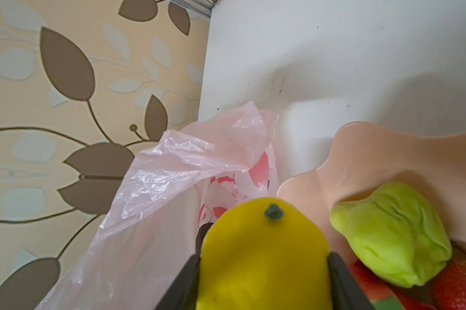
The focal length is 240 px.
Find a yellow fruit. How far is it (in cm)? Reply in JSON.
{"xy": [265, 307], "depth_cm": 7.0}
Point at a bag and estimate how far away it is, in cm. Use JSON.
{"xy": [207, 168], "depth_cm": 21.0}
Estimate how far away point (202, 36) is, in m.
0.72
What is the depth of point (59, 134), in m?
0.51
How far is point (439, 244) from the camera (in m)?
0.16
